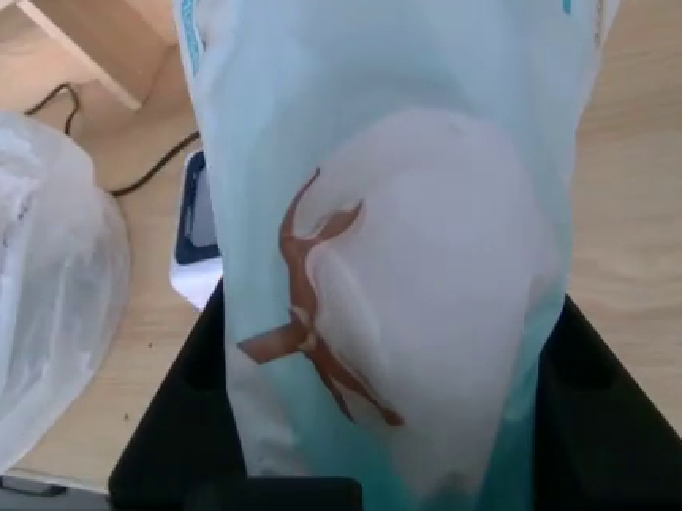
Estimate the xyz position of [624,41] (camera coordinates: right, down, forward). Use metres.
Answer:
(0.181, -0.136, 0.326)

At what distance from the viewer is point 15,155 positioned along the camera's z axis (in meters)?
0.485

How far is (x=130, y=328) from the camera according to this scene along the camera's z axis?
0.417 meters

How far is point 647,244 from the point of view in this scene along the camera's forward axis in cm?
25.8

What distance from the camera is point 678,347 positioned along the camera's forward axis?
0.232 metres

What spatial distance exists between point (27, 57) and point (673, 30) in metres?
0.770

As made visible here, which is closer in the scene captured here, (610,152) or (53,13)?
(610,152)

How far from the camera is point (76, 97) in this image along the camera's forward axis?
0.743m

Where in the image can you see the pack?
[393,239]

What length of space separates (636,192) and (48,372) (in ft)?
1.325

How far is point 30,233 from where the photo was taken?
40.3 cm

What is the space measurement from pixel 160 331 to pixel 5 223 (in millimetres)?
284

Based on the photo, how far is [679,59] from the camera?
300 millimetres

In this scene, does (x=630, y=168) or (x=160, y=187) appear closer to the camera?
(x=630, y=168)

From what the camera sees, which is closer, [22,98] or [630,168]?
[630,168]

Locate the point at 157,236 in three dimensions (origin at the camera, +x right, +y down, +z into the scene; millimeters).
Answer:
(-164, -17, 463)

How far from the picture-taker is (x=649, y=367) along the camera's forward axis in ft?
0.765

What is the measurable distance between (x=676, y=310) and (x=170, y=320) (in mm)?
330
